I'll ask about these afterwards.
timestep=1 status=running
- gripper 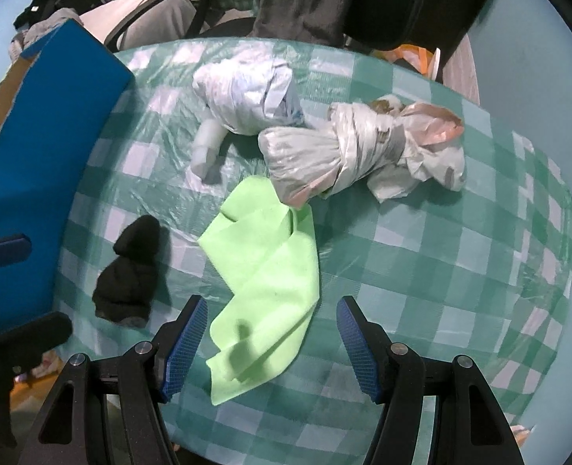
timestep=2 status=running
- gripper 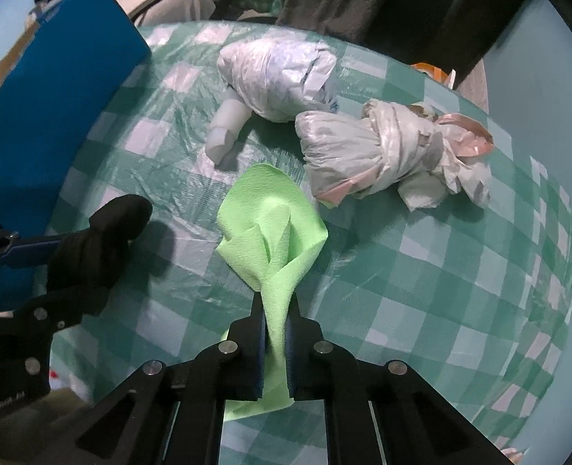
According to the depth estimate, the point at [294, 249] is 12 centimetres from the camera.
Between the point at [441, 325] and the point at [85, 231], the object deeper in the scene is the point at [441, 325].
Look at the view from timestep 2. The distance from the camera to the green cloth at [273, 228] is 12 centimetres.
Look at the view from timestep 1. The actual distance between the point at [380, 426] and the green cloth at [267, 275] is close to 11 centimetres.
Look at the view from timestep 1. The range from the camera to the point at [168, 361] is 7 centimetres.
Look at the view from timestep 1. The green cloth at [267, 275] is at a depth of 15 centimetres.
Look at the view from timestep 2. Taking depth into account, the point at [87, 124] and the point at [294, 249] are 21 centimetres apart.
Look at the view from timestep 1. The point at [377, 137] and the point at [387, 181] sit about 3 centimetres from each other.
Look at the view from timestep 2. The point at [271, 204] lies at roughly 12 centimetres from the camera.
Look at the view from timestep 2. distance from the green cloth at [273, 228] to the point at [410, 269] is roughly 9 centimetres
